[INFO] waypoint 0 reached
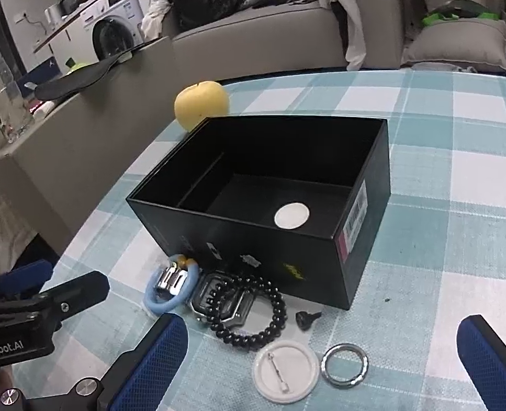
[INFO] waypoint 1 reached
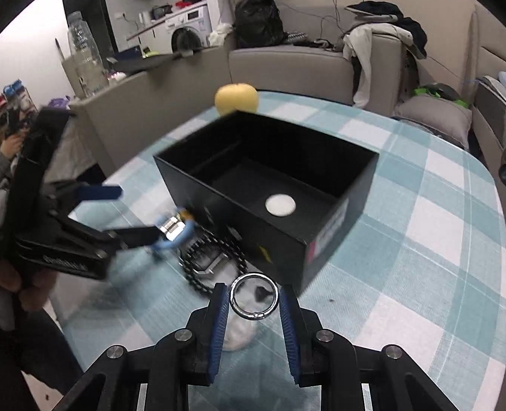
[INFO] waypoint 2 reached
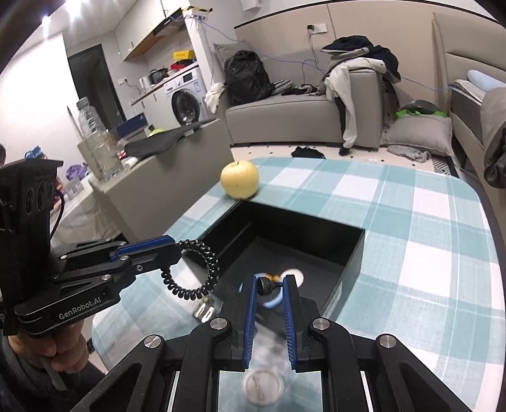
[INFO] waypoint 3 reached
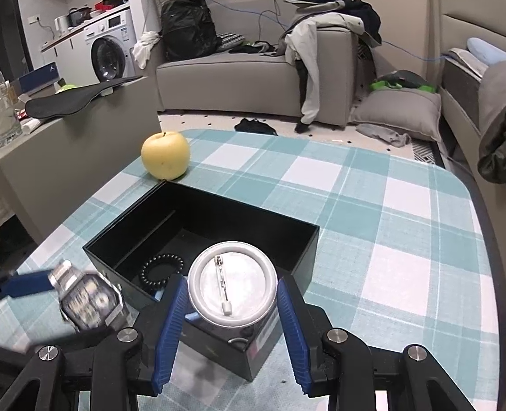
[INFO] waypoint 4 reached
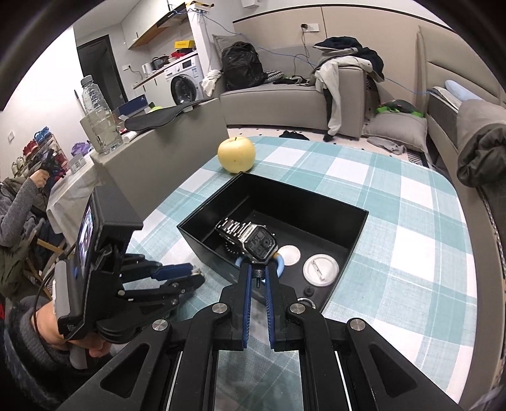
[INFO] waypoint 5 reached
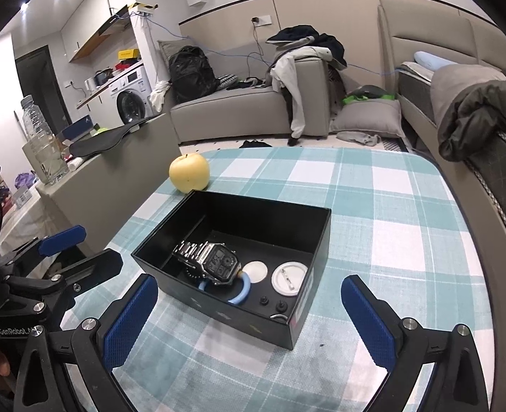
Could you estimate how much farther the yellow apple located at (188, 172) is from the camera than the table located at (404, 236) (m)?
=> 0.131 metres.
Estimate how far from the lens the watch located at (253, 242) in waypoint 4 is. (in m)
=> 0.215 metres.
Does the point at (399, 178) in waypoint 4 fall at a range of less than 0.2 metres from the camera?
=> No.
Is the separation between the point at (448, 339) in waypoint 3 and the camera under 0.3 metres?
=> Yes.
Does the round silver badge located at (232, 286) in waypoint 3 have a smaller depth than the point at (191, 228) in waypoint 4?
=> Yes.
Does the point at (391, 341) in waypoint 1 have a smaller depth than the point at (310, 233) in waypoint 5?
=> Yes.
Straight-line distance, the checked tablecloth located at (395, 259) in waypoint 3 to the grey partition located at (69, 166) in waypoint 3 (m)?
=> 0.515 metres.
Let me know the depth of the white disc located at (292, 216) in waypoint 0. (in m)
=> 0.269 metres.
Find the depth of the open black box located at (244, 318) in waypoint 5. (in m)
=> 0.152 metres.
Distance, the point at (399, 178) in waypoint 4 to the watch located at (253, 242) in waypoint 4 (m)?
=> 0.316 metres.
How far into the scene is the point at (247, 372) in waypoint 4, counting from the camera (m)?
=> 0.150 metres.
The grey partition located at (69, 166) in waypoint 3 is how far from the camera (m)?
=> 0.406 metres.
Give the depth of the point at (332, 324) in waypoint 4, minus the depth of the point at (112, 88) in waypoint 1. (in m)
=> -0.268 metres.
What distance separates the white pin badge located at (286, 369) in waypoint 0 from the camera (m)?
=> 0.178 metres.
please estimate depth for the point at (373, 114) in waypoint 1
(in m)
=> 0.395 metres.
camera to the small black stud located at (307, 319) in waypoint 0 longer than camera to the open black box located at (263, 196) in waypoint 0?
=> No.
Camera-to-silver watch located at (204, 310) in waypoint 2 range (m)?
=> 0.235 metres.
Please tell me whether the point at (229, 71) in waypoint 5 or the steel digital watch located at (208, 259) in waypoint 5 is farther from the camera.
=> The point at (229, 71) in waypoint 5.
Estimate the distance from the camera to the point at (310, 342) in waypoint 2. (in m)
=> 0.064 metres.
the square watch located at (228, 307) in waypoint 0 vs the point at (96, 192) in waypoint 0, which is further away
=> The point at (96, 192) in waypoint 0.
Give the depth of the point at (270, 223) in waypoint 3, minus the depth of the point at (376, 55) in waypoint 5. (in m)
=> -1.003 metres.
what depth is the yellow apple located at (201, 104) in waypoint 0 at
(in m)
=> 0.398 metres.
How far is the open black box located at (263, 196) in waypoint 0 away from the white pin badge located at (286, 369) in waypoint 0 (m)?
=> 0.166 metres.
